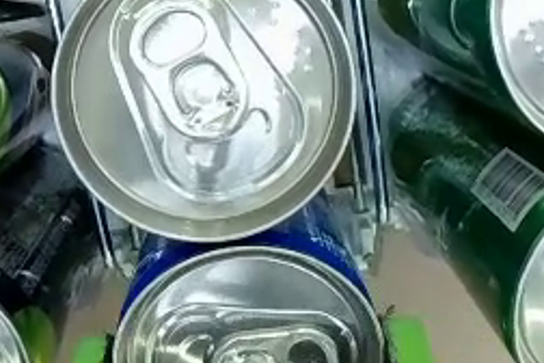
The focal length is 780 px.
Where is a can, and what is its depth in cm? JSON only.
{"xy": [201, 83], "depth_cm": 12.9}
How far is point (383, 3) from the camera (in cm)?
24.0
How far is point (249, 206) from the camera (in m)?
0.133
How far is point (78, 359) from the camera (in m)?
0.143
